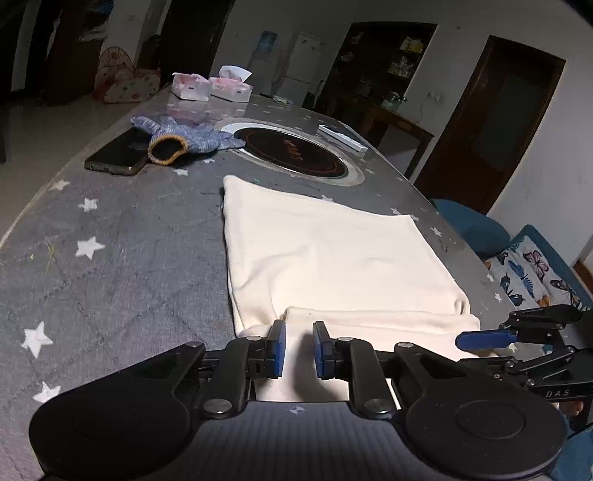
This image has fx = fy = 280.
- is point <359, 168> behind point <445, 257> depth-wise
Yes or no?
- Yes.
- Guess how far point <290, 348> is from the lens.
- 163 mm from the camera.
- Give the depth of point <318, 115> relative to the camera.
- 982 mm.
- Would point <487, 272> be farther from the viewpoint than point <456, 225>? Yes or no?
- No.
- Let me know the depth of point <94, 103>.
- It's roughly 2195 mm from the lens.
